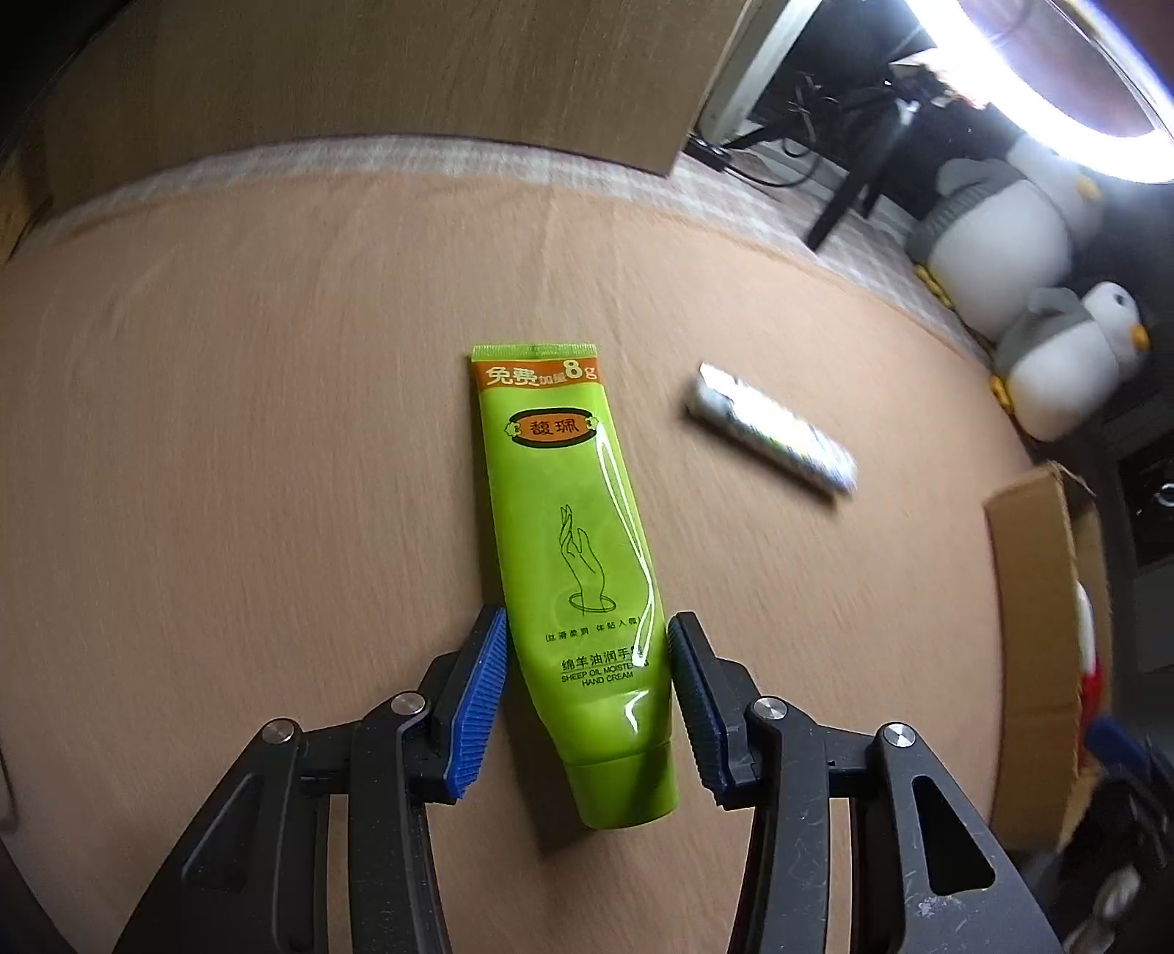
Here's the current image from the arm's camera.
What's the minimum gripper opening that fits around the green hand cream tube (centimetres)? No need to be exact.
4 cm
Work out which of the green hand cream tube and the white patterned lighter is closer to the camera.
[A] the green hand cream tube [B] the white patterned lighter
[A]
